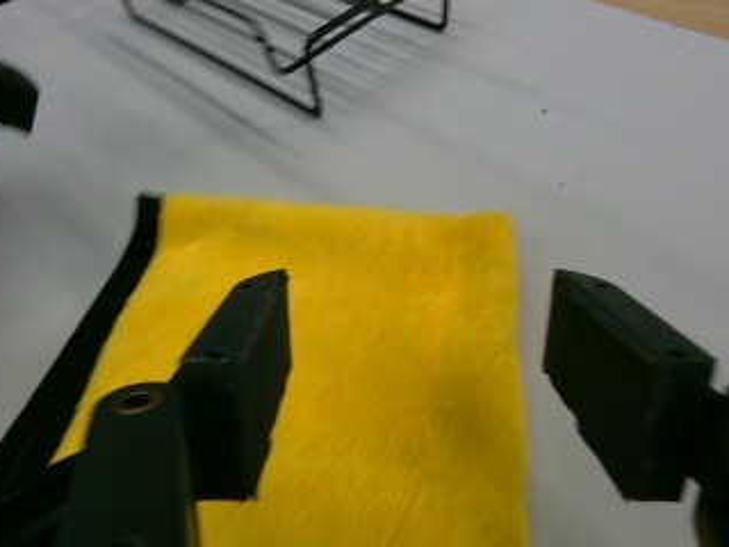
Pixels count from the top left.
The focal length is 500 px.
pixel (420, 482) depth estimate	14 cm
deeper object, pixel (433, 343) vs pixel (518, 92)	Pixel (518, 92)
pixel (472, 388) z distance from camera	16 cm
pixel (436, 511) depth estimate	14 cm
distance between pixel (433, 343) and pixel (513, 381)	3 cm
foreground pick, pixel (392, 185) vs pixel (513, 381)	Pixel (513, 381)
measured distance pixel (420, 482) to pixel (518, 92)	21 cm
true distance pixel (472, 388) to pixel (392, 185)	10 cm
